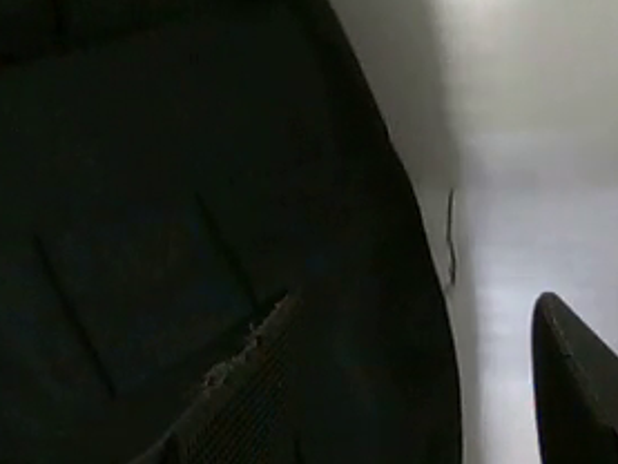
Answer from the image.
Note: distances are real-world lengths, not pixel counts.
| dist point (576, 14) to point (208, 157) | 8.2 centimeters. |
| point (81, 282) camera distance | 21.7 centimeters. |
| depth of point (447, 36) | 16.4 centimeters. |
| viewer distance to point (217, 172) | 19.1 centimeters. |
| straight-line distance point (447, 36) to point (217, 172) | 5.8 centimeters. |
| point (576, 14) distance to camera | 15.2 centimeters. |
